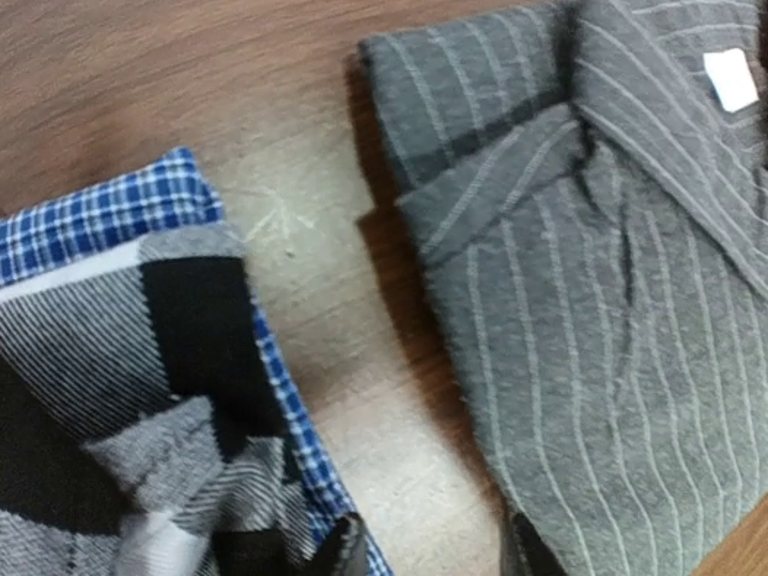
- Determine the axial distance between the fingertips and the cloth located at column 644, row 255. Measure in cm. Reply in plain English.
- Along the tool axis, the cloth located at column 644, row 255 sits beyond the tool tip by 6.2 cm.
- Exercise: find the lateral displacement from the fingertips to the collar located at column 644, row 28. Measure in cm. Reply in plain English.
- The left/right displacement of the collar located at column 644, row 28 relative to the tool tip is 6.2 cm to the right.
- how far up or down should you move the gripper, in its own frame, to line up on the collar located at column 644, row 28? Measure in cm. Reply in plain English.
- The gripper's vertical error to the collar located at column 644, row 28, expressed in its own frame, is 10.4 cm up.
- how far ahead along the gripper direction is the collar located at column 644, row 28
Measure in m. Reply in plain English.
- Ignoring sideways offset, the collar located at column 644, row 28 is ahead of the fingertips along the approach axis by 0.080 m.
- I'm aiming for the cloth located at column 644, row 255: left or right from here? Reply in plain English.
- From the hand's current position, the cloth located at column 644, row 255 is to the right.
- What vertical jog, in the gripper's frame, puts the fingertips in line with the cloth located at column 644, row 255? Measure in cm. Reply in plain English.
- The gripper's vertical error to the cloth located at column 644, row 255, expressed in its own frame, is 3.9 cm up.
